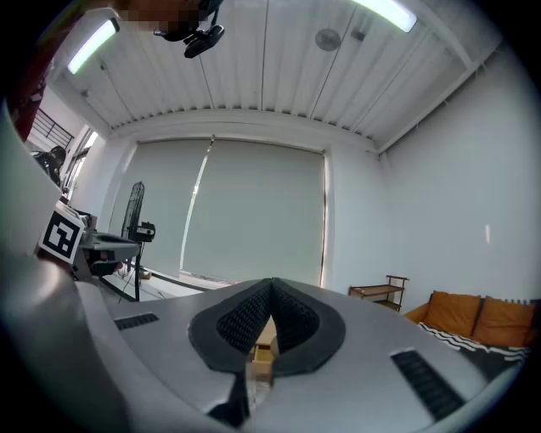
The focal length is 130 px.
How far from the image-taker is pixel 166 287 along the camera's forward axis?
1323 mm

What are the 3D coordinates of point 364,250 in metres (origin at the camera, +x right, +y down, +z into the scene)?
(1.184, 0.441, 1.363)

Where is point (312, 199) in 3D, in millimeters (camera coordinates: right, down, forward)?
(572, -234, 1658)

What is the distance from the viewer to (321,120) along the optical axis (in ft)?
5.180

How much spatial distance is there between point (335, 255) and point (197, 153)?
2300mm

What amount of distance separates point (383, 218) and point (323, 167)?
1.180 metres

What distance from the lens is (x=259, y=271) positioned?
1.424 m

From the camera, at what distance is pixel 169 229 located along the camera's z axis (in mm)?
1401

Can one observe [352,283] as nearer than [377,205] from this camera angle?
Yes

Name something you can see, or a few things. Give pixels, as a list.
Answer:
- drawer (262, 348)

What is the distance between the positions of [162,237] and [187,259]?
0.463 m

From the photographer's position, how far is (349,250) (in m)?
1.346

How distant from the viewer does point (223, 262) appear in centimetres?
140.1

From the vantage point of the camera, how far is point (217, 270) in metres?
1.377

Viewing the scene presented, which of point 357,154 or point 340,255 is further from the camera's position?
point 357,154

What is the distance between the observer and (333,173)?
1534 mm

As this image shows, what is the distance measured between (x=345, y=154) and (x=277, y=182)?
113.2cm
